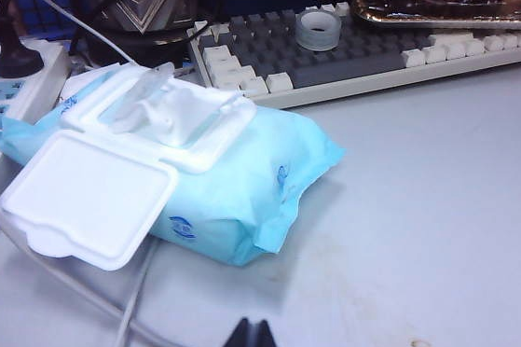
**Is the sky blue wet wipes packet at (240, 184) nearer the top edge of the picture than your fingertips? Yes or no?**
yes

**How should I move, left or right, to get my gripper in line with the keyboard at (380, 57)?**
right

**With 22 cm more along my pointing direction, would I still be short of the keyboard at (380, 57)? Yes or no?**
yes

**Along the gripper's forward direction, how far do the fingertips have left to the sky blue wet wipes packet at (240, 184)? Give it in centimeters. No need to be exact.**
about 14 cm

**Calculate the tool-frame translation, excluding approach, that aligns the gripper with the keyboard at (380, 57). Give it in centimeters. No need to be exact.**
right by 9 cm, down by 4 cm

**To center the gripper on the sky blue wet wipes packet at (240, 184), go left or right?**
left

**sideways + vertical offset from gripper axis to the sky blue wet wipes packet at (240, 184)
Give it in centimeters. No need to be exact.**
left by 2 cm, down by 5 cm

